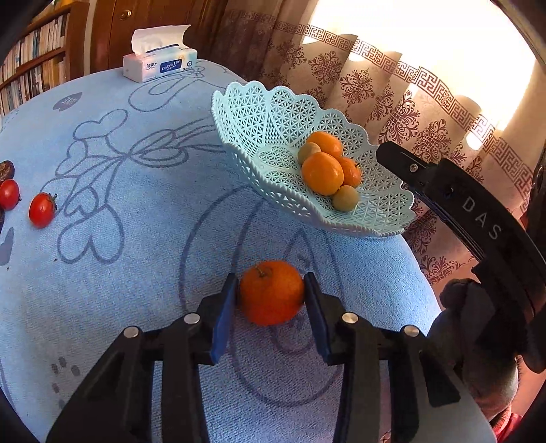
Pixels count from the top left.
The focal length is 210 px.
The camera's distance to the orange at (271, 293) comes out to 10.3 cm.
Measured from the camera, the tissue pack at (160, 66) is 25.4 cm away.
Along the camera's viewing axis, the blue tablecloth at (137, 273) is 11.1 cm out.
From the lens, the point at (335, 169) is about 18.1 cm away.
By my estimate, the pale blue lattice basket at (246, 112) is 20.3 cm from the camera.
The photo places the point at (312, 89) at a depth of 66.2 cm.
Measured from the camera, the closer of the point at (359, 191) and the point at (350, 290) is the point at (350, 290).
Between the point at (212, 387) and the point at (143, 245), the one that lies farther from the camera is the point at (143, 245).
